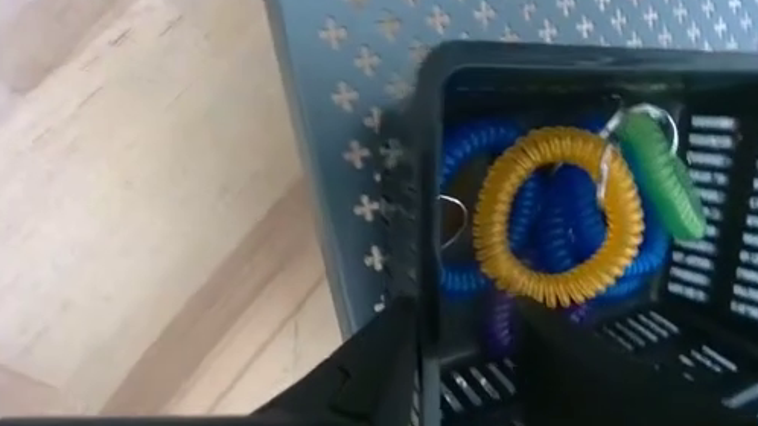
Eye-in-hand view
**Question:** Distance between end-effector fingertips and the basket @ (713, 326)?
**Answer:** 116 mm

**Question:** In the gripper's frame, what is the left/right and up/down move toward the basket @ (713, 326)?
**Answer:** right: 93 mm, then down: 39 mm

